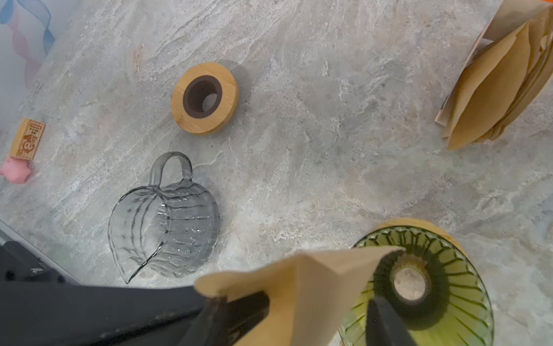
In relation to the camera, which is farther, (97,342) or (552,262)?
(552,262)

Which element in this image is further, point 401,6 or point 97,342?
point 401,6

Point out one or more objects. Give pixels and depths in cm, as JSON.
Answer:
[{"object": "green dripper", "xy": [457, 318], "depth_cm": 23.4}]

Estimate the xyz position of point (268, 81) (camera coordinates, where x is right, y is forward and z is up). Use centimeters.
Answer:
(-1.1, 45.8, 12.3)

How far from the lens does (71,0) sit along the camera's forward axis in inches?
26.63

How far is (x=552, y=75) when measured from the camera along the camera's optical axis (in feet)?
0.880

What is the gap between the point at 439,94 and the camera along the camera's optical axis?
38.0 cm

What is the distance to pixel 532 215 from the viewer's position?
332mm

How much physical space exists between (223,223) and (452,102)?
0.309 meters

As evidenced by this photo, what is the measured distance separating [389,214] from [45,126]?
0.570 m

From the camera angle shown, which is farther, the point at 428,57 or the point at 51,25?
the point at 51,25

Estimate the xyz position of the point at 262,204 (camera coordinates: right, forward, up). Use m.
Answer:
(-0.017, 0.430, -0.035)

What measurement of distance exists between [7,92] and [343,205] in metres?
0.672

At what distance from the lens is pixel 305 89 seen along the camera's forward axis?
437 millimetres

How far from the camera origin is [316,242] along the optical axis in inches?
15.71

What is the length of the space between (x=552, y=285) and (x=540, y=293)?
13mm

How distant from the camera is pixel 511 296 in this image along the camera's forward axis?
1.080ft

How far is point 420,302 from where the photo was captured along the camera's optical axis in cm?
27.6
